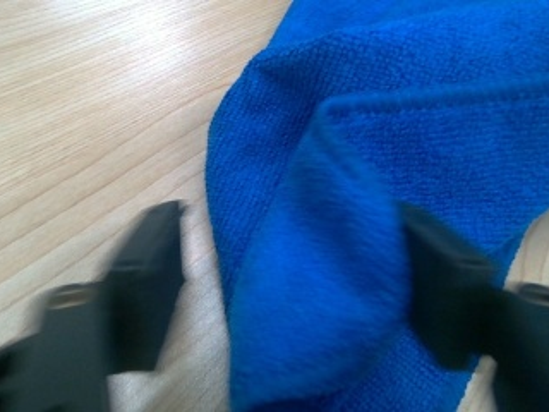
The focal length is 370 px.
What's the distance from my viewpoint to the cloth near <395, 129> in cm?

Approximately 10 cm

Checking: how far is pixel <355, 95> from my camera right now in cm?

Approximately 10 cm

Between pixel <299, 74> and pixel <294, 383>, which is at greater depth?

Pixel <299, 74>

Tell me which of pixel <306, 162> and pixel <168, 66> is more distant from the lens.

Pixel <168, 66>

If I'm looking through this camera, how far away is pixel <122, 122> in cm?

Approximately 15 cm

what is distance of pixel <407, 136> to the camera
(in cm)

Approximately 10 cm

